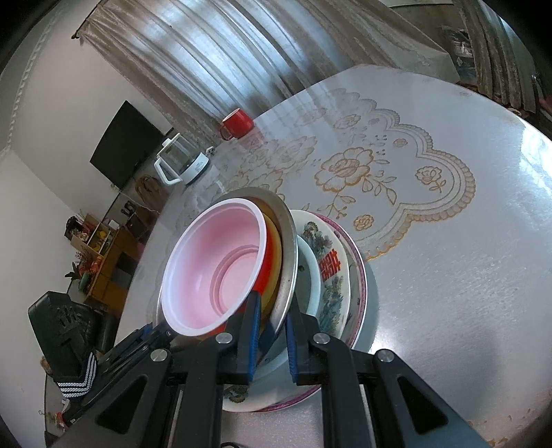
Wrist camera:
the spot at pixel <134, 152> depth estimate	180 cm.
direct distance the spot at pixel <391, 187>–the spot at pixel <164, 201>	246 cm.
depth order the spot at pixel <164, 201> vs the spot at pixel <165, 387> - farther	The spot at pixel <164, 201>.
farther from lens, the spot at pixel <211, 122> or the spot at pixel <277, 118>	The spot at pixel <211, 122>.
